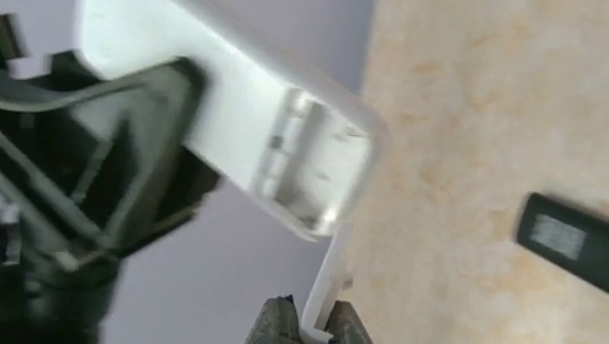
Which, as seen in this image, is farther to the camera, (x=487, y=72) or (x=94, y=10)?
(x=487, y=72)

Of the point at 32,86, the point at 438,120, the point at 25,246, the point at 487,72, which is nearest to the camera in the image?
the point at 32,86

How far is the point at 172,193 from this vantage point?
256 mm

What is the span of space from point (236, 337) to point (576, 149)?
54.8 cm

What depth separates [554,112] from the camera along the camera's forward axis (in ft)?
1.391

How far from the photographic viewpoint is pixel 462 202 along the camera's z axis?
1.687 feet

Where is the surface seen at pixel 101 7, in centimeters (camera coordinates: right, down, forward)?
(-7.5, -6.0, 23.1)

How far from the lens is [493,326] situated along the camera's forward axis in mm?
447

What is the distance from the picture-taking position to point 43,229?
0.855 ft

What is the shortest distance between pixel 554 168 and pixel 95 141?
1.017ft

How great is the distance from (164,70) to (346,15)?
633mm

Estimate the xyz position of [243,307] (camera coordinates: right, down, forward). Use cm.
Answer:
(-8.3, 18.5, 80.1)

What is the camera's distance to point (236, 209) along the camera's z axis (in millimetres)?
787

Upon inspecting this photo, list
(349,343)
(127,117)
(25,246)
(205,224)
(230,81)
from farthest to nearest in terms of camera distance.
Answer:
(205,224) → (25,246) → (127,117) → (230,81) → (349,343)

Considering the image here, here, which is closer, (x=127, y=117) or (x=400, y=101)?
(x=127, y=117)

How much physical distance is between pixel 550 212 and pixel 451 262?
0.457 feet

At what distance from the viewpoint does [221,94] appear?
0.212 m

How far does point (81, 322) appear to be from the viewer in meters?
0.332

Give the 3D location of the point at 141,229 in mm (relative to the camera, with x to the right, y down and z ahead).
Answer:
(-67, 24, 247)

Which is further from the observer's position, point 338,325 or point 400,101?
point 400,101

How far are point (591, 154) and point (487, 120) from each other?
0.125 meters

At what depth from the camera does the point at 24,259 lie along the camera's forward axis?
30.6 cm

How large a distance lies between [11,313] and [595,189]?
0.354 meters
